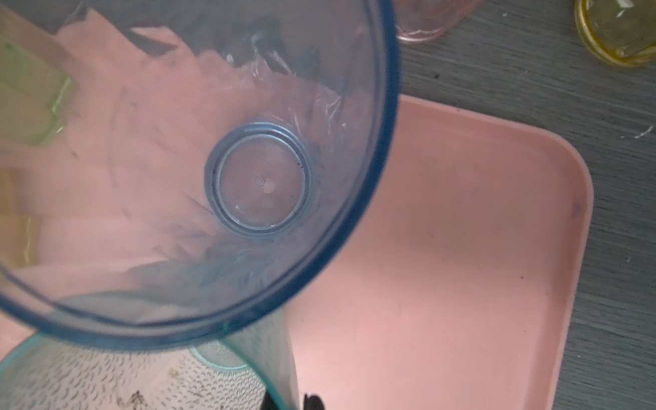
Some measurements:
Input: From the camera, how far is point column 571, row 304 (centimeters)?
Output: 18.6 cm
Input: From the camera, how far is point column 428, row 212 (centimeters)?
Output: 19.4 cm
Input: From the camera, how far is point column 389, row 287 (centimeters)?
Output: 19.1 cm
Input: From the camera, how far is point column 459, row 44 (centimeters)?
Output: 20.2 cm
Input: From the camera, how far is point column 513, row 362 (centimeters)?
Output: 19.2 cm
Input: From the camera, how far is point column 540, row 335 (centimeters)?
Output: 19.3 cm
